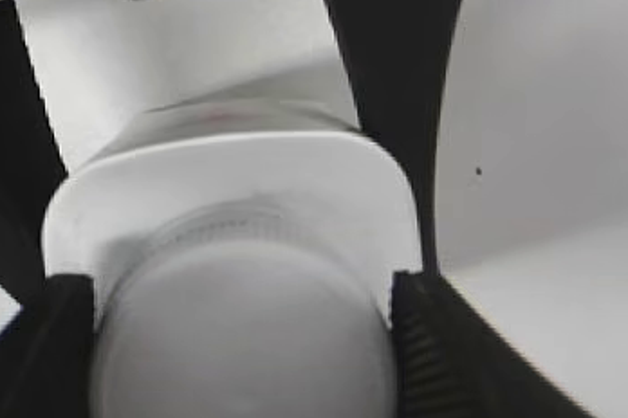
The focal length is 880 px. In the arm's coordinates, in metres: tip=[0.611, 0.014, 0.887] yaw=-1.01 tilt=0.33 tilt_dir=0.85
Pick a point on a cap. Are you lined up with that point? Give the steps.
Cap: pixel (242, 395)
Where the gripper would land: (245, 342)
Gap right in the image ~ 0.002 m
Gap up in the image ~ 0.001 m
Image right, in the arm's axes = (cos(yaw), sin(yaw)) = (cos(-1.01), sin(-1.01)) = (0.532, -0.847)
Image up, in the arm's axes = (-sin(yaw), cos(yaw)) = (0.847, 0.532)
Move = gap right * image right + gap up * image up = 0.002 * (0.532, -0.847) + 0.001 * (0.847, 0.532) = (0.002, -0.001) m
New position = tip + move = (0.611, 0.014) + (0.002, -0.001) = (0.613, 0.013) m
Distance to move = sqrt(0.002**2 + (-0.001)**2) = 0.002 m
Lined up (within 0.02 m)? 0.002 < 0.02, so yes
